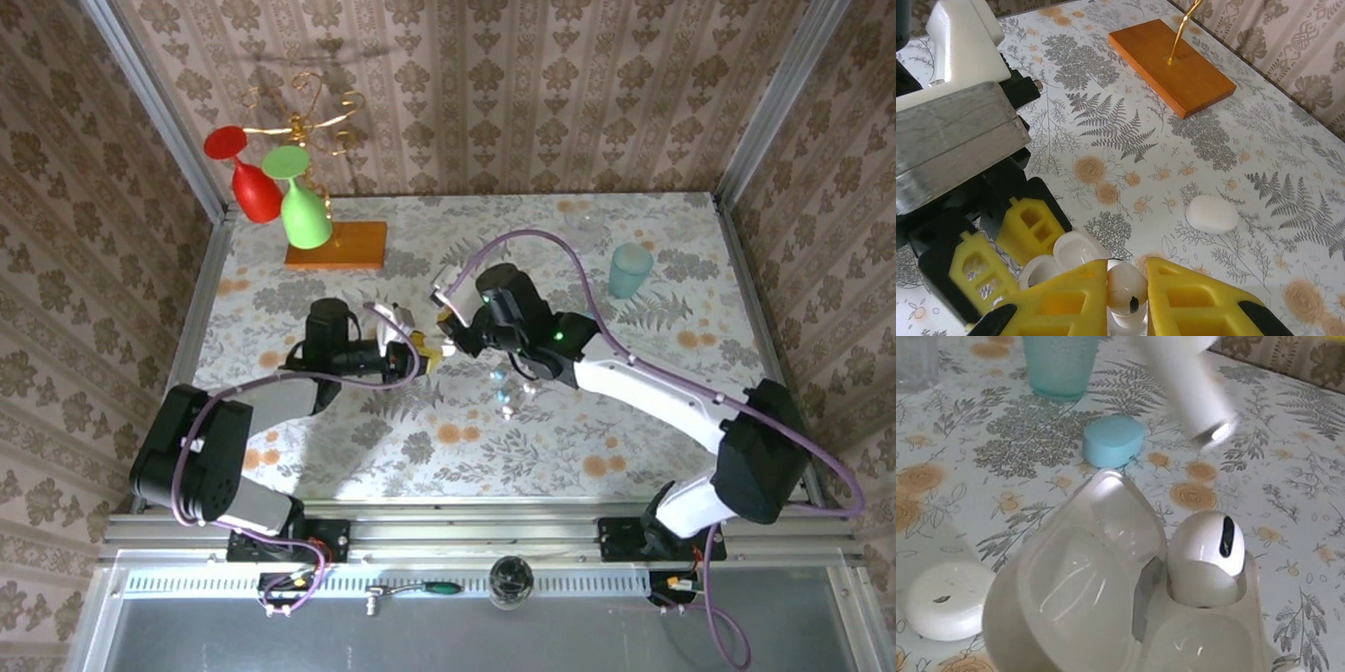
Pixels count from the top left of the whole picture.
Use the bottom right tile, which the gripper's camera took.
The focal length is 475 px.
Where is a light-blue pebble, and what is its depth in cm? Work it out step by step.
Pixel: (1114, 440)
Edge pixels: (1083, 441), (1142, 441)
Apparent span = 1142 - 1083 = 59 px
Actual span ≈ 5.1 cm
Distance = focal length * actual span / apparent span = 475 * 5.1 / 59 = 41.1 cm
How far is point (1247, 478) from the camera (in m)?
0.427
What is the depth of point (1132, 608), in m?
0.072
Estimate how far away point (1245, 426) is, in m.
0.505
